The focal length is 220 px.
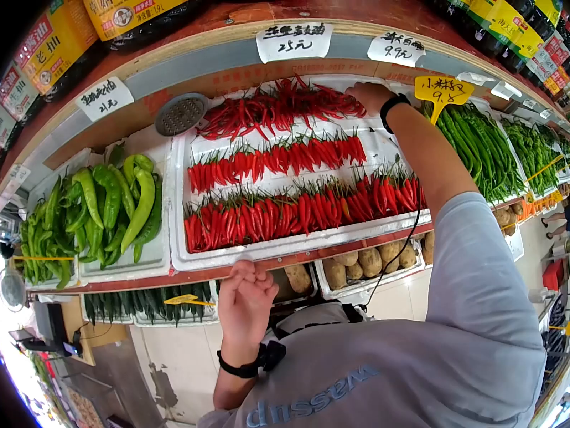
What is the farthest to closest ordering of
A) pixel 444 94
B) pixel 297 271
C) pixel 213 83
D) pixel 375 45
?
1. pixel 297 271
2. pixel 213 83
3. pixel 444 94
4. pixel 375 45

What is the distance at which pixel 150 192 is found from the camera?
415mm

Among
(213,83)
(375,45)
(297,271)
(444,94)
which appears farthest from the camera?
(297,271)

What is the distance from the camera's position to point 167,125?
45.3 cm

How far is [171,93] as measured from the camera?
0.478m

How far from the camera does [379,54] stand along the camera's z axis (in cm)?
15.2

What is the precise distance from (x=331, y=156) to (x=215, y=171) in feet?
0.852

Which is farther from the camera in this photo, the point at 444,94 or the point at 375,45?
the point at 444,94

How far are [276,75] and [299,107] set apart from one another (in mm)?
116

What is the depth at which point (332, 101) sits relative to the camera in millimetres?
522

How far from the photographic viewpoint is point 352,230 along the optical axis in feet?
1.289

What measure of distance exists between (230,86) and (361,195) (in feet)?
1.423

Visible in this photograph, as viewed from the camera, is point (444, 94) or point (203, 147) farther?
point (203, 147)

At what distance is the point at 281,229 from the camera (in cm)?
41.2

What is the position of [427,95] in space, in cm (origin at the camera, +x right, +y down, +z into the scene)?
(24.0, -21.1, 27.9)

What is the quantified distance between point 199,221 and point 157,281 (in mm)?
185

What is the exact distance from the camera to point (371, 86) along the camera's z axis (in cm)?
43.3

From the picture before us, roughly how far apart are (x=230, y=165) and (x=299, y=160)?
154mm

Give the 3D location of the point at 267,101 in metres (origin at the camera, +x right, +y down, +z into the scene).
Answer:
(-0.048, -0.275, 0.488)

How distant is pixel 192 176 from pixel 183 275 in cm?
22.0

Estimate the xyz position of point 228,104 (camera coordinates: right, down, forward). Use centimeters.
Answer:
(-14.8, -27.6, 49.4)

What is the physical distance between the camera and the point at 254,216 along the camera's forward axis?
1.324 ft

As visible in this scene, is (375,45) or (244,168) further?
(244,168)
